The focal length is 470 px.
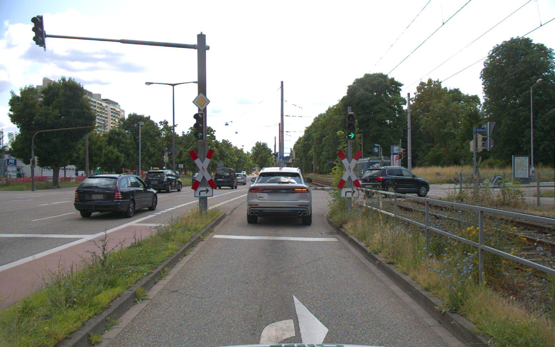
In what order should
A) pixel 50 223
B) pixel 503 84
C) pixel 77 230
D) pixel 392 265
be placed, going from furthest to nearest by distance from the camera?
pixel 503 84, pixel 50 223, pixel 77 230, pixel 392 265

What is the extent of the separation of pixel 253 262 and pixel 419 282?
3.14 meters

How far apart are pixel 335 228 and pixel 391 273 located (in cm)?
582

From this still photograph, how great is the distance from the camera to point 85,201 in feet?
47.9

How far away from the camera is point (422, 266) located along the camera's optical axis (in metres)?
6.73

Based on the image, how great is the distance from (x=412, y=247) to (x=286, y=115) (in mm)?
43110

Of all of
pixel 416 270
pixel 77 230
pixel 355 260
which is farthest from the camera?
pixel 77 230

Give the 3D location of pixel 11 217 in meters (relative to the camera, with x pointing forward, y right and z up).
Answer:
(15.80, -9.16, -1.50)

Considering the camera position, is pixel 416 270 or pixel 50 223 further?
pixel 50 223

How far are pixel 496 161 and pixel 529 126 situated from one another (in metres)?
10.5

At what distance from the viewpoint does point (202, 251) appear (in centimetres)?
925

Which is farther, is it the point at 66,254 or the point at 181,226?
the point at 181,226

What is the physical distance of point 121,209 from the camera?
14882mm

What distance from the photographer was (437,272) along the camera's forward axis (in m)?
6.19

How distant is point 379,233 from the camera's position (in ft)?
31.5

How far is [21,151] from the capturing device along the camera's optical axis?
202 feet

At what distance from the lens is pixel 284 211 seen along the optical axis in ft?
43.6

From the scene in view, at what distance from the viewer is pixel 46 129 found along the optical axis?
5021 centimetres

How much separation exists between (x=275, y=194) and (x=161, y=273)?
22.8ft

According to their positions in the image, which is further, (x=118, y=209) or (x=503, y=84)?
(x=503, y=84)

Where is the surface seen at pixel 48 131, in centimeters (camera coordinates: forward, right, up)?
(4492, -2243, 360)

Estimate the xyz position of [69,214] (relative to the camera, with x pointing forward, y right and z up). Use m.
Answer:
(16.88, -7.67, -1.50)

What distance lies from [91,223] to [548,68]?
61871mm
